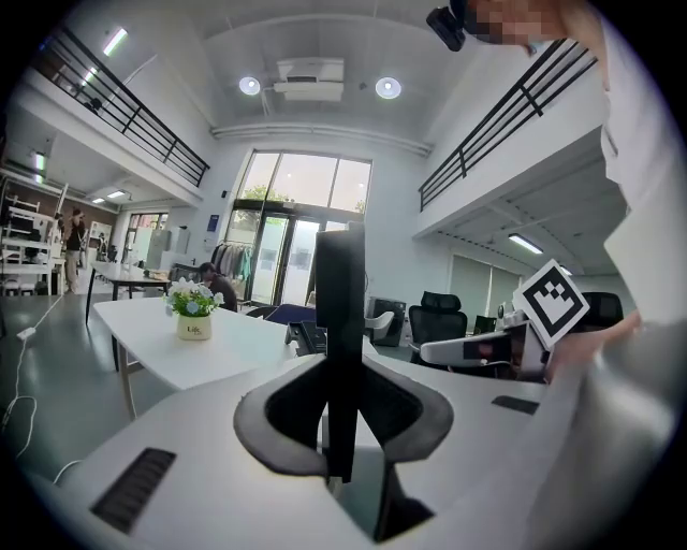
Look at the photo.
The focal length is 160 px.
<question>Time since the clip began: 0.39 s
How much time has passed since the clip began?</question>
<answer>0.39 s have passed since the clip began.</answer>
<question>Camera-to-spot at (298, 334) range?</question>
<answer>Estimated at 52 centimeters.</answer>
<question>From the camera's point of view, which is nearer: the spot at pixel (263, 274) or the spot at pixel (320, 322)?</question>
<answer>The nearer one is the spot at pixel (320, 322).</answer>
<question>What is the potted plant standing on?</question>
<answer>It is standing on a white table.</answer>
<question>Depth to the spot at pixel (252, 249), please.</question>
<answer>I'd say 365 centimeters.</answer>
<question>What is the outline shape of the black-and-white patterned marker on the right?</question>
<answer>Square</answer>
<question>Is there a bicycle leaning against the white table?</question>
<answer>No</answer>
